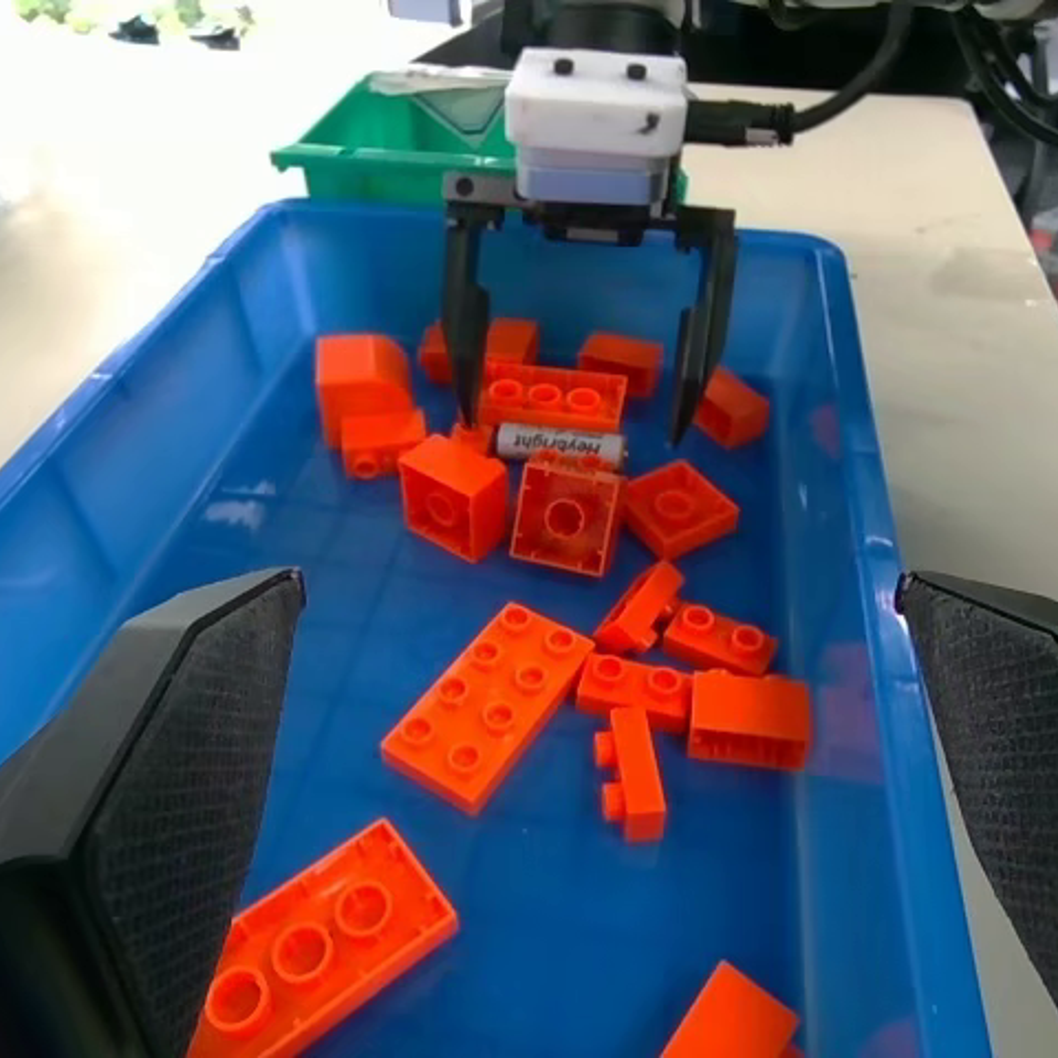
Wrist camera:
gripper opening for the orange brick at column 474, row 721 = 2.9 cm.
